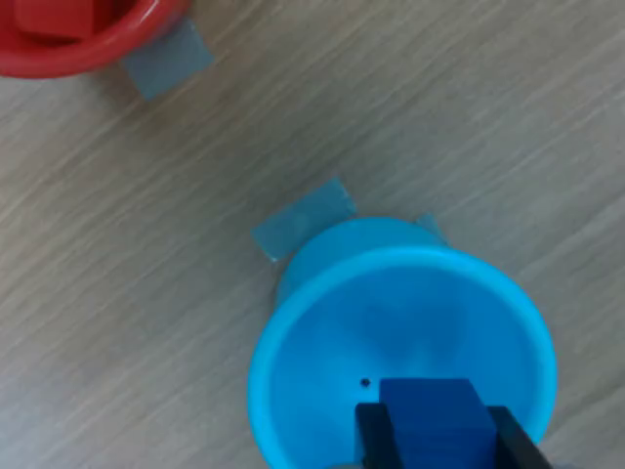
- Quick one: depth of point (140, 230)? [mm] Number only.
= 250
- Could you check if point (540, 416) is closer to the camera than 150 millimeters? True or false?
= false
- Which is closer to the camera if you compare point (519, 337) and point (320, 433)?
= point (519, 337)
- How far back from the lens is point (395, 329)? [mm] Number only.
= 263
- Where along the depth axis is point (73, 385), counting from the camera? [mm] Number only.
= 267
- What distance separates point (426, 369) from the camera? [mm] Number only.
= 264
